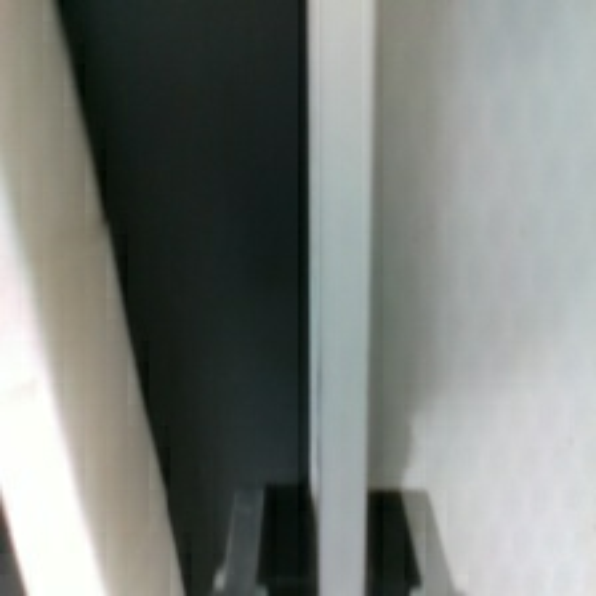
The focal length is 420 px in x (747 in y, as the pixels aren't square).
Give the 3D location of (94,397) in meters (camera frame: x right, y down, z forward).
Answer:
(-0.051, 0.014, 0.103)

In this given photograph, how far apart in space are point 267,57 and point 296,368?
1.85 inches

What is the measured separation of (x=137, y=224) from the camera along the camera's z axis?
4.59 inches

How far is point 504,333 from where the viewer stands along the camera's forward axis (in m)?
0.083

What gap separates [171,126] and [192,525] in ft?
0.221

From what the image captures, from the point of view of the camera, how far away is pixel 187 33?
0.350 feet

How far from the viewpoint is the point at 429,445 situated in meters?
0.088

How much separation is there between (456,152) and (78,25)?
95 mm

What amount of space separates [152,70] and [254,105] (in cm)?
2.7

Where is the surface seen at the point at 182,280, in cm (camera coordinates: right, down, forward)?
(-3.3, -0.2, 11.7)

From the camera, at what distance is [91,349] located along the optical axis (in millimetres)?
104

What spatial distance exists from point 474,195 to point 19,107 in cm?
9.5

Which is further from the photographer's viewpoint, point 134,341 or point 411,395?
point 134,341

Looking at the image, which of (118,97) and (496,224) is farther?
(118,97)

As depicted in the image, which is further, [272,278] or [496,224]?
[272,278]

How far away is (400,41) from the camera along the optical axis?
3.00 inches

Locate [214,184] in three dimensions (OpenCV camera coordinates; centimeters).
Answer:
(-2.3, -1.6, 11.2)

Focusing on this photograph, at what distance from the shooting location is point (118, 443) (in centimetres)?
10.9

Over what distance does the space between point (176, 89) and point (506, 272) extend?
8.2cm

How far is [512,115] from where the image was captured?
7.7 cm

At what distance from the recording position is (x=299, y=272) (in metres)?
0.114
